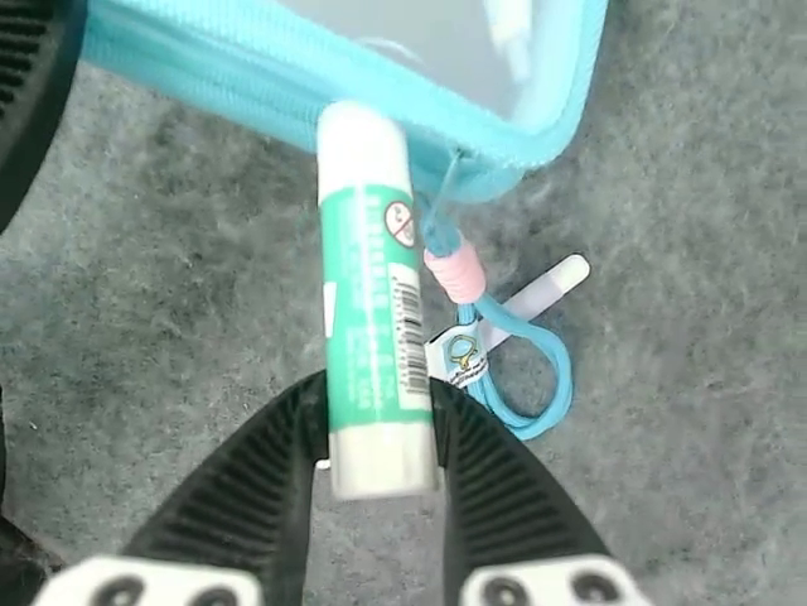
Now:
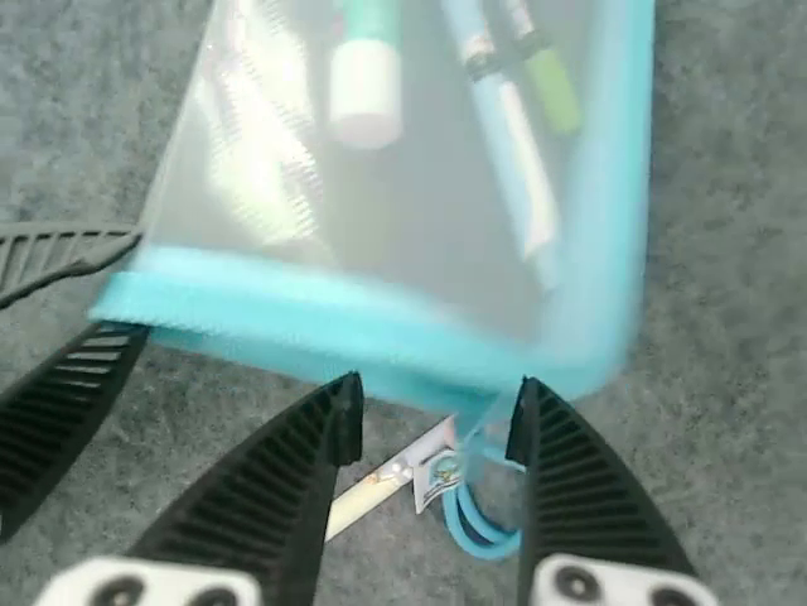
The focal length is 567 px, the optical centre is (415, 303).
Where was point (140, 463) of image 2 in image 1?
[193, 358]
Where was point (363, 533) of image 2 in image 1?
hidden
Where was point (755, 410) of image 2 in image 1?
out of view
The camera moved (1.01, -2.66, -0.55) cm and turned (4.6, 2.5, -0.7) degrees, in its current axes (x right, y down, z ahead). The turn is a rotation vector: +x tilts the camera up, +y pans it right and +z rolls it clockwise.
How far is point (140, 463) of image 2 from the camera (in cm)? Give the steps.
Match in image 1: (193, 358)
Lens distortion: small
With the camera's turn undone = (193, 358) rotated by (-4.6, -2.5, 0.7) degrees = (160, 403)
Shift in y = 403 - 463 = -60 px
Pixels from centre = 403 - 303 = 100 px
Depth = (focal length * move down - pixels from centre * move ahead) / shift = (567 * (-2.66) - 100 * (-0.55)) / (-60) = (-1508.22 - (-55)) / (-60) = -1453.22 / (-60) = 24.2 cm
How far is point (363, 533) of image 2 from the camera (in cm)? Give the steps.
Match in image 1: hidden, so can't triangulate
Depth ≈ 25.3 cm
